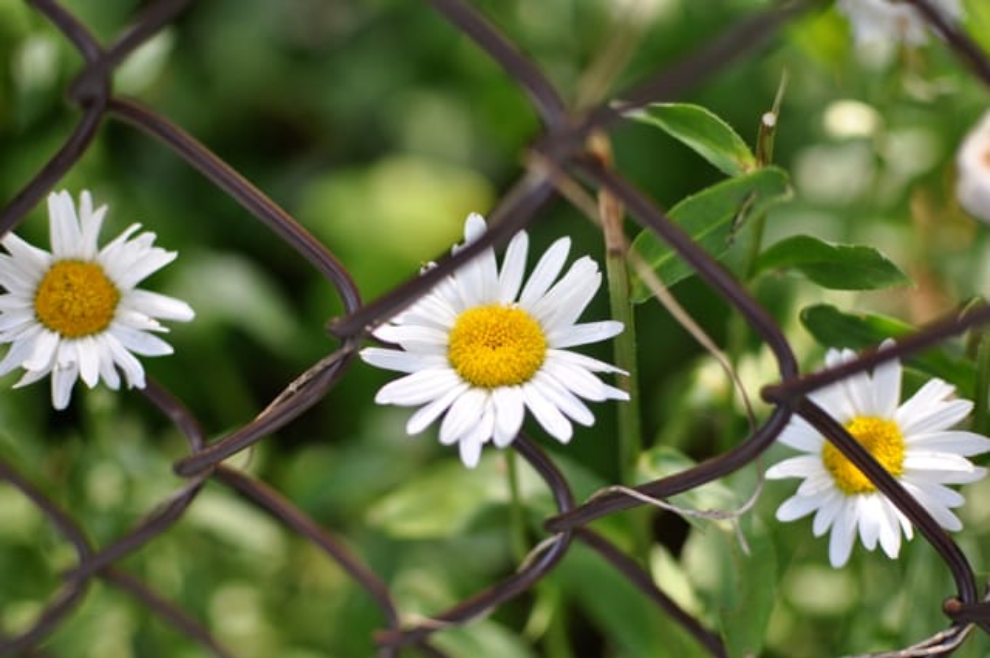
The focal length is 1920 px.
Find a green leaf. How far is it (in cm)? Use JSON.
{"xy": [880, 330], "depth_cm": 34.5}
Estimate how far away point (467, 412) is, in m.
0.32
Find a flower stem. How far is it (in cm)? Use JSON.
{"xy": [622, 316], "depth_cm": 32.4}
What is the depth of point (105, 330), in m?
0.34
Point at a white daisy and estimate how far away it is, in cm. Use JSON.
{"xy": [497, 347], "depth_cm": 32.4}
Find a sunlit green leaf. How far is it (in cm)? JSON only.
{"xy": [710, 222], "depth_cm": 32.6}
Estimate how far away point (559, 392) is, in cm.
31.8
